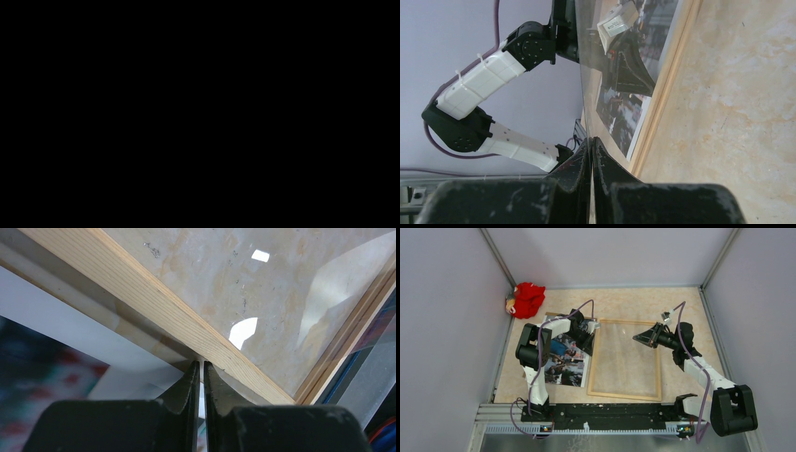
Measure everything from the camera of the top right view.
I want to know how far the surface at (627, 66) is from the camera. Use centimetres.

34.2 cm

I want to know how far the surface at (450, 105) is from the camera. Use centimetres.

38.0 cm

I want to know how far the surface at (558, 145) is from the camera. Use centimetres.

59.2 cm

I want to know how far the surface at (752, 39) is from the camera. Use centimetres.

23.4 cm

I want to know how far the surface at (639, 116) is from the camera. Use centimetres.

43.4 cm

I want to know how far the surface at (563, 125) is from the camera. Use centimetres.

91.2 cm

